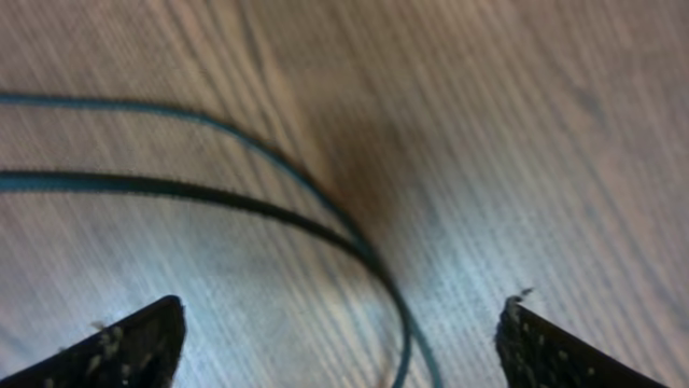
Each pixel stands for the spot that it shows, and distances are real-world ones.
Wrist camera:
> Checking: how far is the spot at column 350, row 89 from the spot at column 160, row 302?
11.0 cm
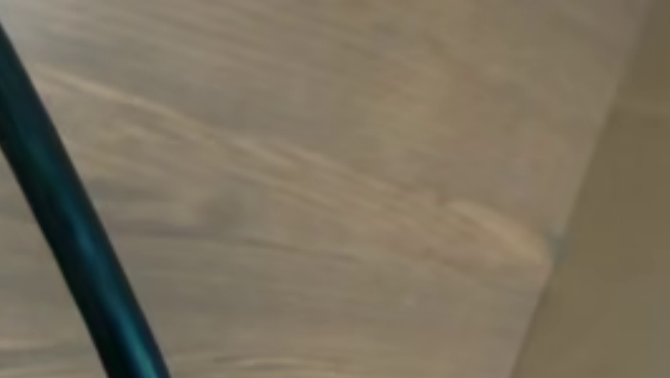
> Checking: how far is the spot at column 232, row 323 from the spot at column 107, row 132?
19.4 cm
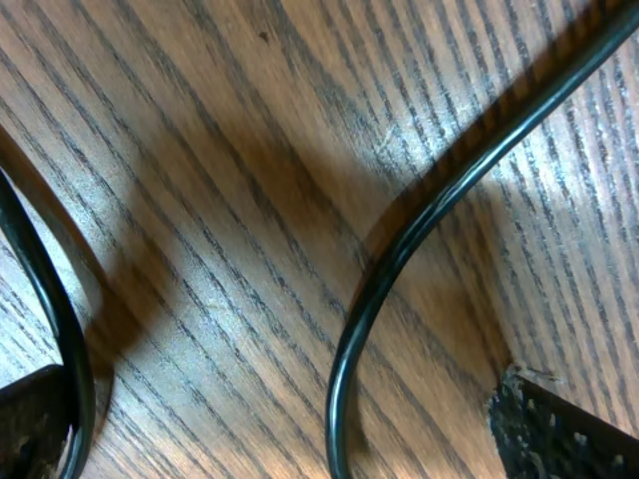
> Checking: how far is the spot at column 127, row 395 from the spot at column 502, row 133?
9.6 cm
